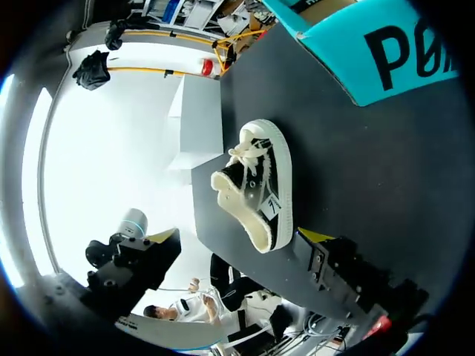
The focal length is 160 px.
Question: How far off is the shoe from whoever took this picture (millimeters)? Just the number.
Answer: 245

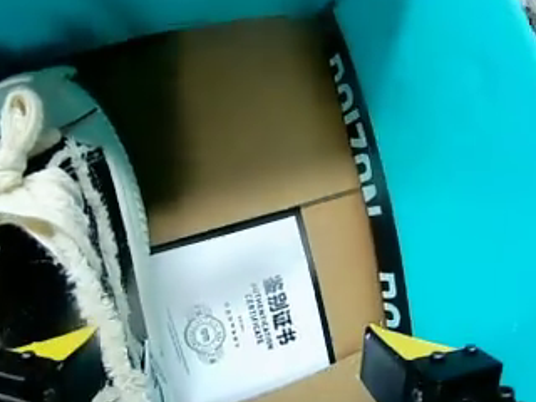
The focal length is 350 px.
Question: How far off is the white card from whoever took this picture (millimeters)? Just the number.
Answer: 219

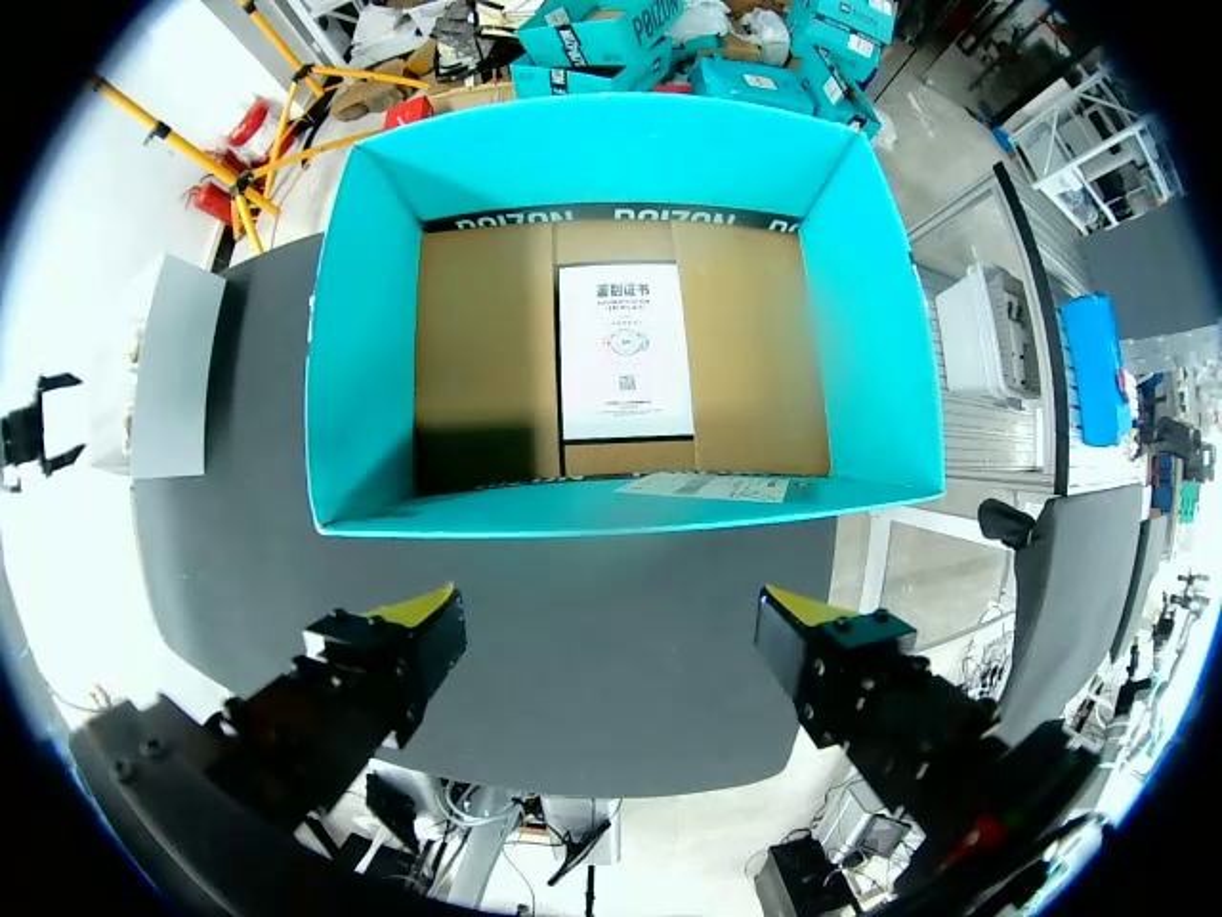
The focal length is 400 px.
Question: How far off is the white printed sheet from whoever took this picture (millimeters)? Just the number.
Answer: 346

